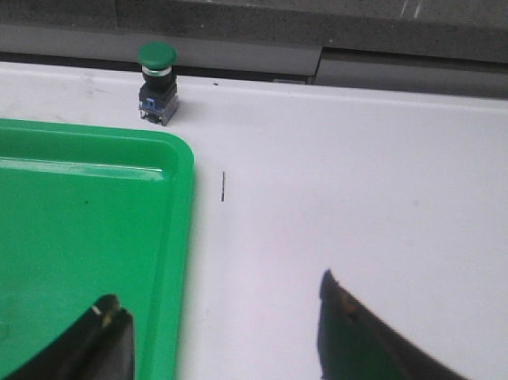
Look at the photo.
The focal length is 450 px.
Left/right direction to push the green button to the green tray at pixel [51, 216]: left.
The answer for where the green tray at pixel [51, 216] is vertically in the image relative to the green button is down.
